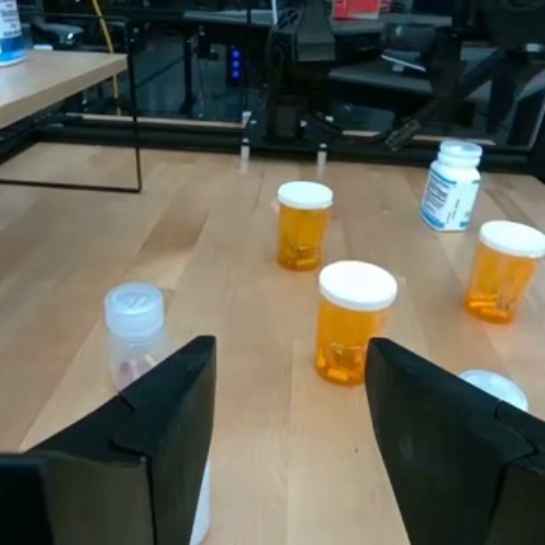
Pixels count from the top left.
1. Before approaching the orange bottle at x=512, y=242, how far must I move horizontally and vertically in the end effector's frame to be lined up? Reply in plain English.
The gripper should go 6.9 inches right and 1.5 inches down.
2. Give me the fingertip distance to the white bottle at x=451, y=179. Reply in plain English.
Approximately 17.3 inches.
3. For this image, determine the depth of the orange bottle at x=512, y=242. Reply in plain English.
Roughly 13.5 inches from the viewpoint.
